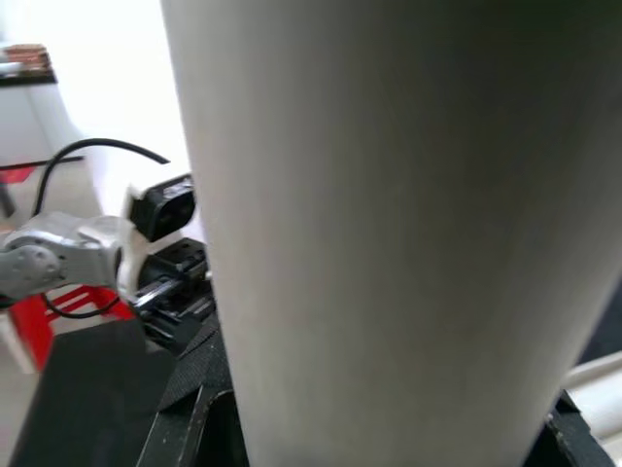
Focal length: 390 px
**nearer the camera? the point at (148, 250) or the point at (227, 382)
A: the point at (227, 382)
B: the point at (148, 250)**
A

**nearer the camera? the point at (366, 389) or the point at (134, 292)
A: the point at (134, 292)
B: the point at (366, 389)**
B

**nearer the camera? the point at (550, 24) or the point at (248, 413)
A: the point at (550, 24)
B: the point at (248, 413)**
A

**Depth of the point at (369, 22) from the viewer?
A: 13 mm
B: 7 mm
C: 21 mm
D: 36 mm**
D

